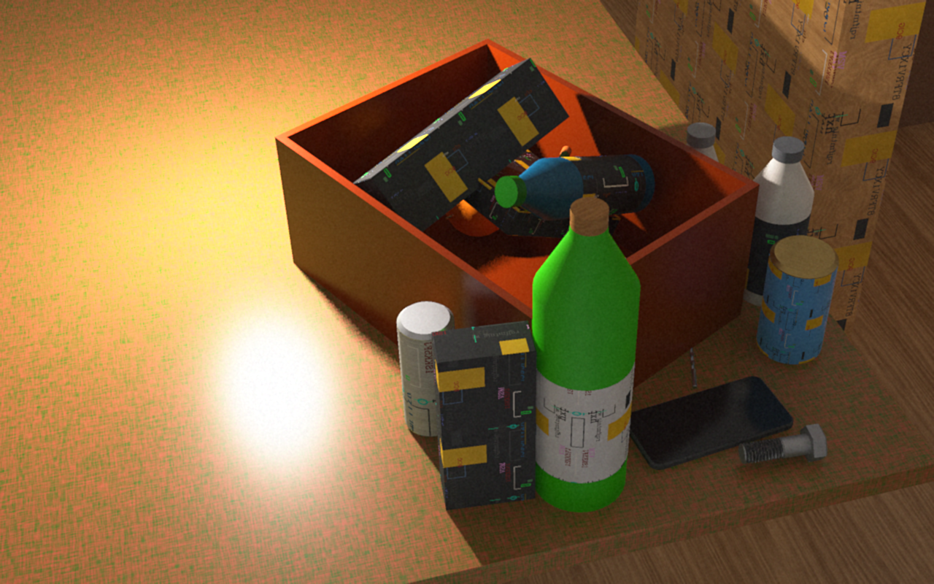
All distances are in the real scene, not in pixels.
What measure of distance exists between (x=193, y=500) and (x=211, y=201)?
1.556ft

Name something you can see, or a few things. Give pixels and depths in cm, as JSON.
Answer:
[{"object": "phone", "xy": [708, 422], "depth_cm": 124.2}, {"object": "box", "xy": [486, 413], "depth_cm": 110.4}]

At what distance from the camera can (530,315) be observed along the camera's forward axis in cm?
112.3

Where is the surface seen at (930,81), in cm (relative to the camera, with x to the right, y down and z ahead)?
(114.6, -52.0, 318.0)

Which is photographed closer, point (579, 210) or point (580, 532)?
point (579, 210)

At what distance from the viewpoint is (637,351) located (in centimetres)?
126.0

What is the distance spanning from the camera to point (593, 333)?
1.031 meters

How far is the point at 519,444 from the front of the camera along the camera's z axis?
1.134 metres

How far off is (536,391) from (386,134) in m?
0.454

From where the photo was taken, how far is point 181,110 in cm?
171.5

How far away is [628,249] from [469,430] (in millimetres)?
423

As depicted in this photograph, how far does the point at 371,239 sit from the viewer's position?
4.221 ft

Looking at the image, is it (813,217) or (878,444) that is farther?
(813,217)

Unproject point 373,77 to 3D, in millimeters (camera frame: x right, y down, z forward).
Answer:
(-128, -295, 1767)

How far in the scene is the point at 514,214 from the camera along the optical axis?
1277mm

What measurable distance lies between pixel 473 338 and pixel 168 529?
341 mm

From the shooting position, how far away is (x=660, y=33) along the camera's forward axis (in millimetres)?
2887

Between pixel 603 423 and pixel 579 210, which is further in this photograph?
pixel 603 423
